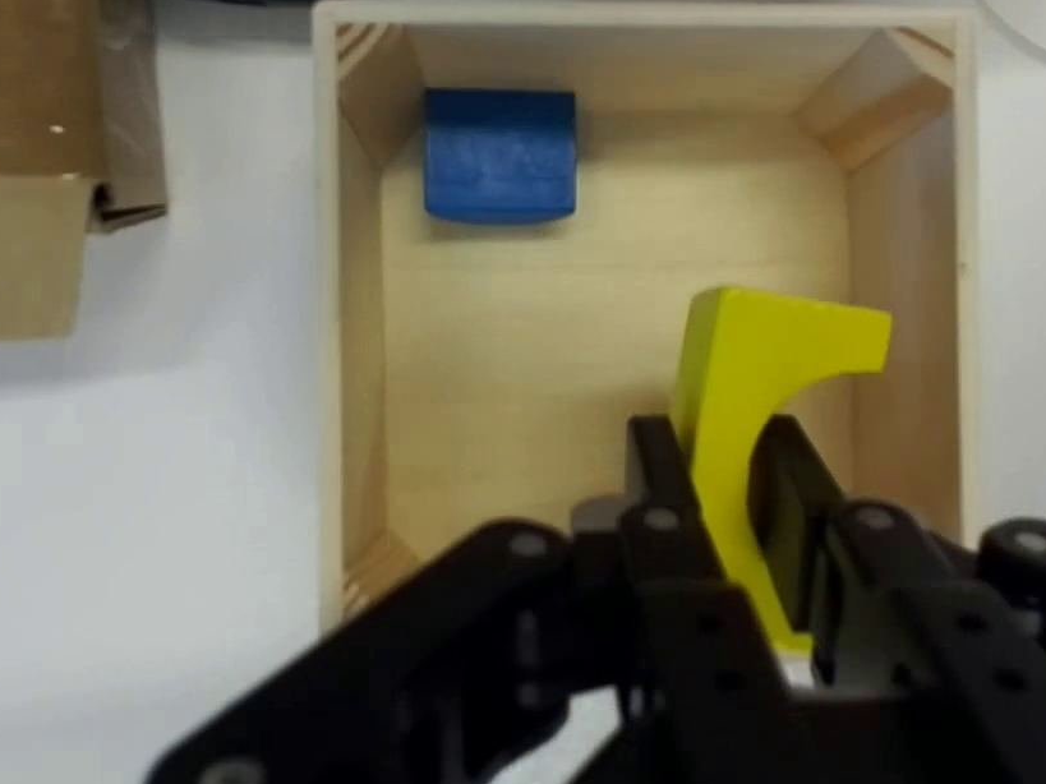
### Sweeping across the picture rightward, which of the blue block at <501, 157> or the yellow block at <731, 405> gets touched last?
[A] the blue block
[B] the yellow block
[B]

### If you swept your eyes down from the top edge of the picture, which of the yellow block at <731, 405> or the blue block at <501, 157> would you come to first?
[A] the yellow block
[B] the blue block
[B]

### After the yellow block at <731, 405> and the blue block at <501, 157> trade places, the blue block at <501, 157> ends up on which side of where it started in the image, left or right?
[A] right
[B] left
[A]

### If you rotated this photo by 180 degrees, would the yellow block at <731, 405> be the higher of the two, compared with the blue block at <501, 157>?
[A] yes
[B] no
[A]

